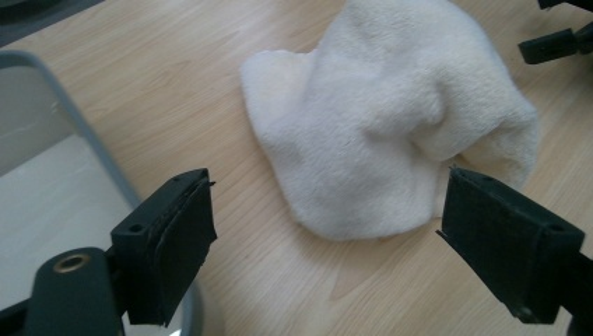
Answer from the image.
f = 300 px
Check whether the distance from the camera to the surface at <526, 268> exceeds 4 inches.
No
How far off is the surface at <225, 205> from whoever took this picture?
Around 25.1 centimetres
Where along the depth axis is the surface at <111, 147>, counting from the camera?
Around 28.6 centimetres
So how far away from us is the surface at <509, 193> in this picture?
Around 7.7 centimetres
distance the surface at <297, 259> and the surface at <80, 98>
Around 28.6 centimetres
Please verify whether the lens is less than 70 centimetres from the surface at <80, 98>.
Yes
